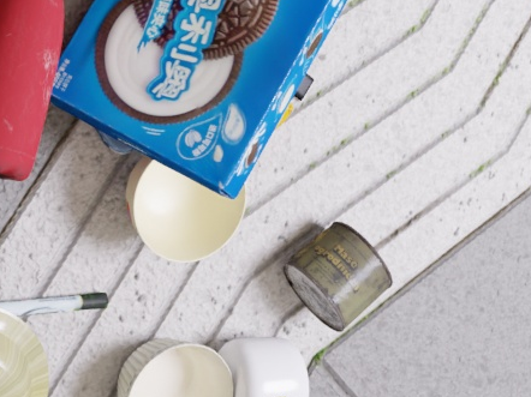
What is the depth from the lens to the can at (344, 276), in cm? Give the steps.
Opposite edges: (303, 305), (371, 244)
Physical size across the line of sight ~ 9.4 cm
Size in the image = sqrt((371 - 303)**2 + (305 - 244)**2) = 91 px
Focal length ~ 1100 px
Distance = focal length * physical size / size in the image = 1100 * 9.4 / 91 = 113.6 cm
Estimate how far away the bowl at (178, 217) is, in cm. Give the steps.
Opposite edges: (125, 188), (237, 227)
Physical size across the line of sight ~ 11.4 cm
Size in the image = sqrt((237 - 125)**2 + (227 - 188)**2) = 119 px
Distance = focal length * physical size / size in the image = 1100 * 11.4 / 119 = 105.4 cm
